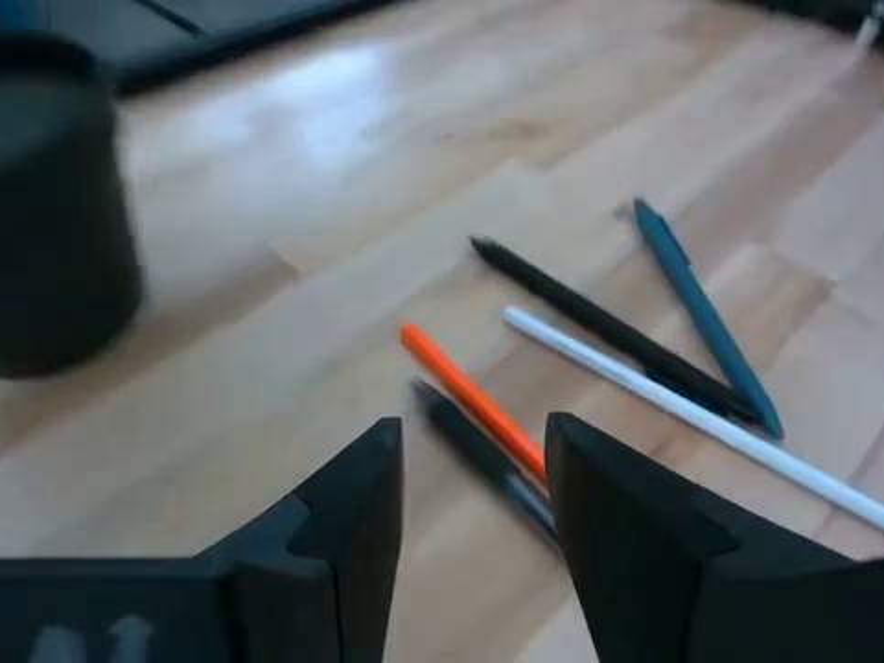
Splitting the image with a vertical line between the orange pencil at pixel (507, 431) and the white pencil at pixel (671, 402), is the orange pencil at pixel (507, 431) in the left or right part?
=> Left.
Which side of the frame, left or right, is free of the white pencil at pixel (671, 402)?
=> Left.
